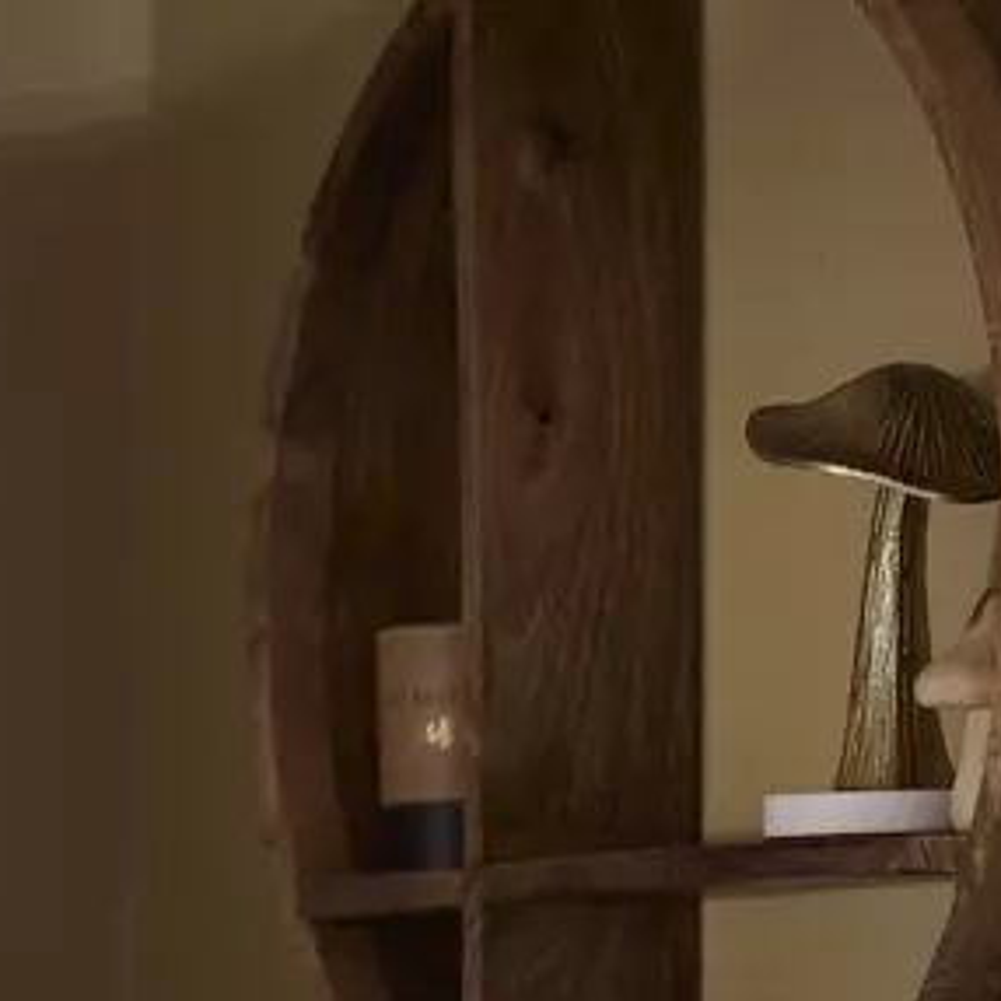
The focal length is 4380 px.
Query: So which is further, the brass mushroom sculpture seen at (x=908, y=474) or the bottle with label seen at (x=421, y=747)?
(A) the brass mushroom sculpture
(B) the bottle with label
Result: B
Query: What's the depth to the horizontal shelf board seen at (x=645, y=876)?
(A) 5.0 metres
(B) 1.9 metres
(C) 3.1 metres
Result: B
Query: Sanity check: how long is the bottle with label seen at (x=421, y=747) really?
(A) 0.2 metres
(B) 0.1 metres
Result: B
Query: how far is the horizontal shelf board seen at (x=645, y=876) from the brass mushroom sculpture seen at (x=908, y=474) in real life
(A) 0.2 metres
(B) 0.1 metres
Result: A
